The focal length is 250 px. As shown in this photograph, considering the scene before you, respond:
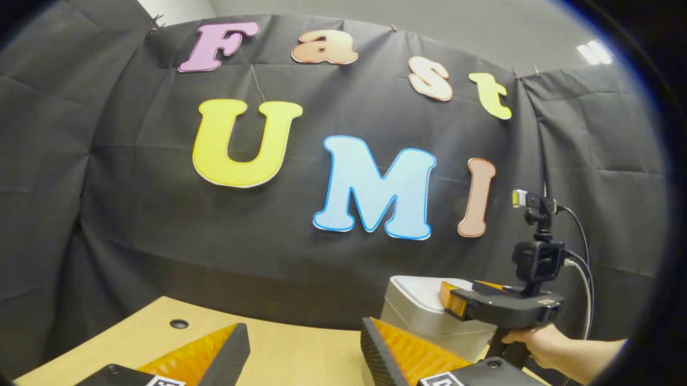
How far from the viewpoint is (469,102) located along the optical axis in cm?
57.8

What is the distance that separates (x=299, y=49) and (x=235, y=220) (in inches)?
19.34

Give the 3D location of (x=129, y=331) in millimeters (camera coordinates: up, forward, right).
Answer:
(-293, 256, -396)

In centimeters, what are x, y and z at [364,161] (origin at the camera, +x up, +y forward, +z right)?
(7.4, 50.1, 4.5)

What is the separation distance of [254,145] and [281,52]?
11.35 inches

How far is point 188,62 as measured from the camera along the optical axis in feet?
1.517

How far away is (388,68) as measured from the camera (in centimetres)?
54.1

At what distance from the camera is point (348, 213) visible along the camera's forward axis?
492 millimetres

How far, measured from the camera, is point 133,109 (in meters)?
0.423

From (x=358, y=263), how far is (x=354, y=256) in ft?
0.068

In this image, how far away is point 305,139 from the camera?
19.42 inches

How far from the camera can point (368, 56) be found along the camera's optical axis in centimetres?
53.7

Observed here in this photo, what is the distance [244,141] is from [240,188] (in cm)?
11.4

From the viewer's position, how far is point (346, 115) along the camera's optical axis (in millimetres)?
508

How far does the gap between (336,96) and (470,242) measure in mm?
494

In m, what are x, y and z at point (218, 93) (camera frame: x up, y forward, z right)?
(0.272, 0.471, -0.273)

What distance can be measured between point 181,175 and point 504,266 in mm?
879

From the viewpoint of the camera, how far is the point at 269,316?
467 millimetres
